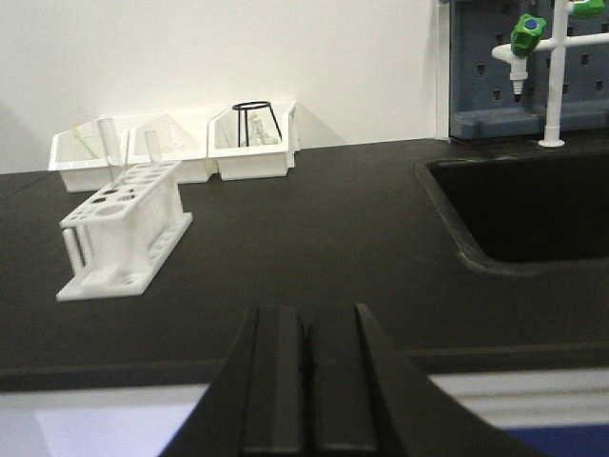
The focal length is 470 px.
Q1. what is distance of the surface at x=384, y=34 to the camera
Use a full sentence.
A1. The range from the camera to the surface at x=384, y=34 is 102.7 cm.

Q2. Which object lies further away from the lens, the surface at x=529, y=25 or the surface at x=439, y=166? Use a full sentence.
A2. In terms of distance to the camera, between the surface at x=529, y=25 and the surface at x=439, y=166 the larger belongs to the surface at x=439, y=166.

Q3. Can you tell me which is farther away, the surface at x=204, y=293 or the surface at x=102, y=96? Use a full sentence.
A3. Of the surface at x=204, y=293 and the surface at x=102, y=96, the more distant from the viewpoint is the surface at x=102, y=96.

